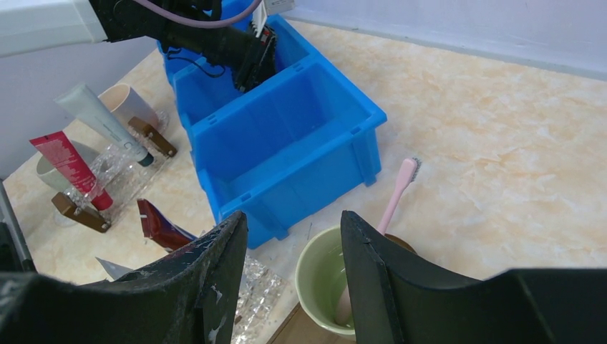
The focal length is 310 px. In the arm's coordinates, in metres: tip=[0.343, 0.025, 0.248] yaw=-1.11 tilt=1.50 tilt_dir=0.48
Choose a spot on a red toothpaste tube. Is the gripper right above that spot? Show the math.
Red toothpaste tube: at (161, 231)
Where the gripper would land: (362, 317)
Error right in the image ≈ -0.143 m
Error up in the image ≈ 0.044 m
Image right, in the arm's axes = (cos(yaw), sin(yaw)) = (cos(-1.11), sin(-1.11)) = (0.445, -0.896)
Image up, in the arm's axes = (-sin(yaw), cos(yaw)) = (0.896, 0.445)
Move = error right × image right + error up × image up = -0.143 × (0.445, -0.896) + 0.044 × (0.896, 0.445) = (-0.024, 0.148) m
Goal = tip + move = (0.343, 0.025) + (-0.024, 0.148) = (0.319, 0.173) m
Length of the move = √((-0.024)² + 0.148²) = 0.150 m
Lined up (within 0.02 m)? 0.150 ≥ 0.02, so no
